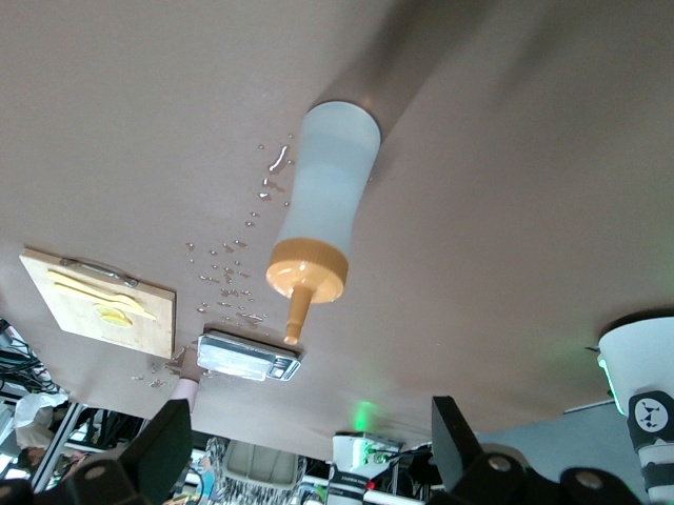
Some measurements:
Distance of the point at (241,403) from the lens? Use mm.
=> ~1252mm
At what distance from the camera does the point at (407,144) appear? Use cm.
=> ~36.1cm
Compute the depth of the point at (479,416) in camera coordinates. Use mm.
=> ~972mm
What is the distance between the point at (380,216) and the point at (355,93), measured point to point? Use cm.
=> ~14.9cm
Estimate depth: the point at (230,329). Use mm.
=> ~775mm
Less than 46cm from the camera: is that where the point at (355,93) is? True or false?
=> True
